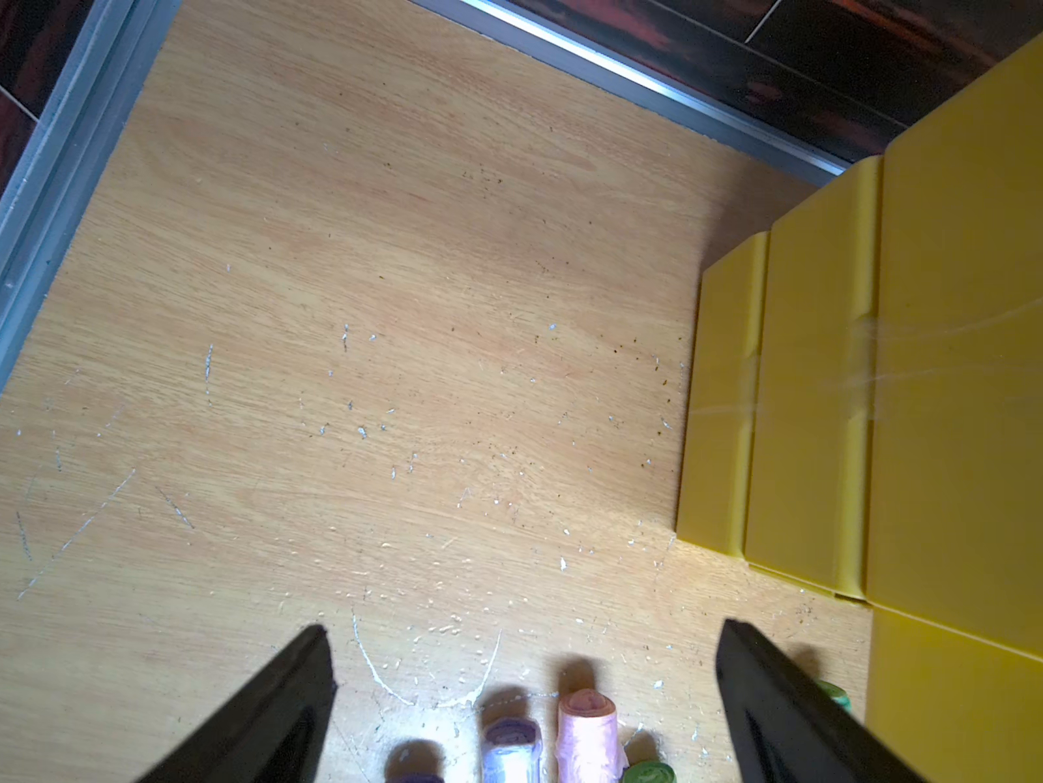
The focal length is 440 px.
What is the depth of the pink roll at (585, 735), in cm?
27.1
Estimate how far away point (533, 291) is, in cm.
33.7
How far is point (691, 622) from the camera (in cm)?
33.0
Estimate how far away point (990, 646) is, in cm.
14.3
